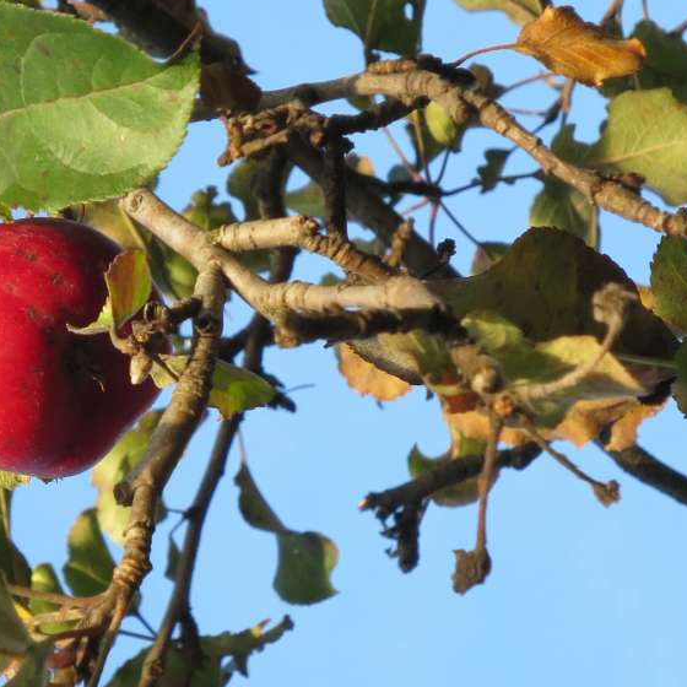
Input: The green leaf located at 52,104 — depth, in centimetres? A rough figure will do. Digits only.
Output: 57
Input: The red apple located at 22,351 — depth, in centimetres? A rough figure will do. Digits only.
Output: 62
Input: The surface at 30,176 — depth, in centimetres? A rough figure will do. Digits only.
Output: 57
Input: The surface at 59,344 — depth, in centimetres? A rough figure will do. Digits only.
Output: 63
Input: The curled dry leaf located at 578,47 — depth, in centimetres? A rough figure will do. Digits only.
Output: 69
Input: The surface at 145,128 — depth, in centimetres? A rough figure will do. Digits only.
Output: 55
